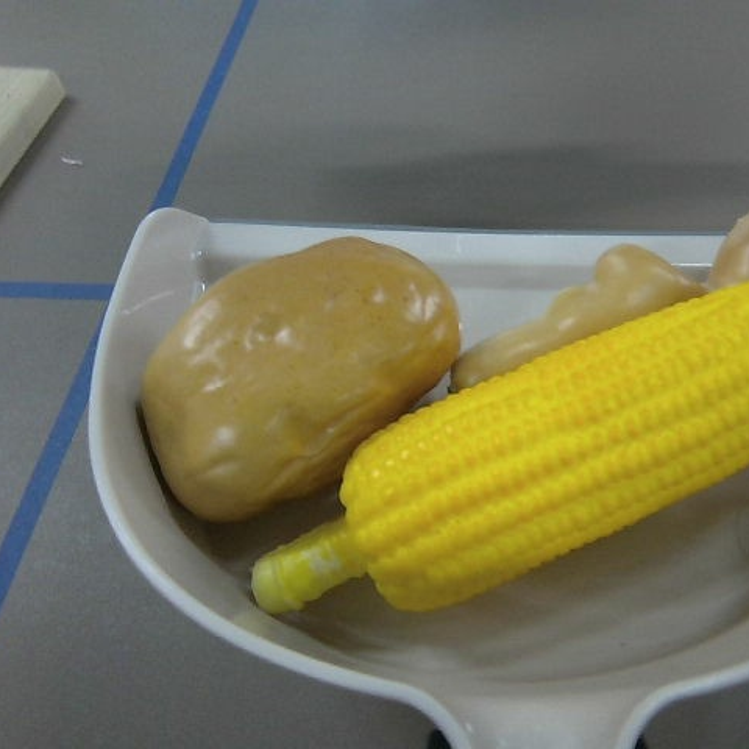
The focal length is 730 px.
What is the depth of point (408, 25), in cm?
48.2
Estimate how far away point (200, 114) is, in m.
0.43
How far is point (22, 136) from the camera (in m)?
0.41
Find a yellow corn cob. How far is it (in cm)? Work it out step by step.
Pixel: (537, 461)
Edge pixels: (580, 341), (656, 511)
Span in the image = √((656 − 580)² + (511 − 341)²) = 186 px
Real span ≈ 4.6 cm
Distance = focal length × real span / span in the image = 730 × 4.6 / 186 = 18.1 cm
